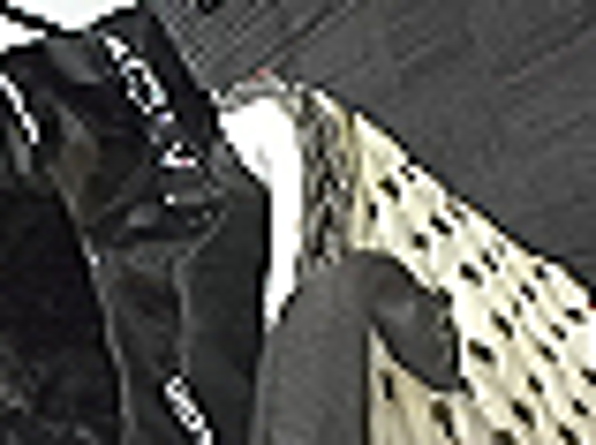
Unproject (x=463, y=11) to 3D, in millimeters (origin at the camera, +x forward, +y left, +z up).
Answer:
(1061, -238, 314)

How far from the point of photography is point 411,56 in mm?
1105

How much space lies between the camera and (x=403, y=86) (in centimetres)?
109.9

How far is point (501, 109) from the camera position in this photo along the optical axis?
3.231 feet

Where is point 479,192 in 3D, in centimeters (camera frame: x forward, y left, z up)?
(97.8, -24.0, 4.1)

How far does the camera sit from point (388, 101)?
111.4 centimetres

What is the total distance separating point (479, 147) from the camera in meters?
0.99

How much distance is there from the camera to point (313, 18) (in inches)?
50.08

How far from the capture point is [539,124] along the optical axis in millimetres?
943

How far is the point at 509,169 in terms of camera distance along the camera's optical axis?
0.96m

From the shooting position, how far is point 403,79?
1.10 metres

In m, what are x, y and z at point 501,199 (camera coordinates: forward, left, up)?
(0.952, -0.262, 0.029)
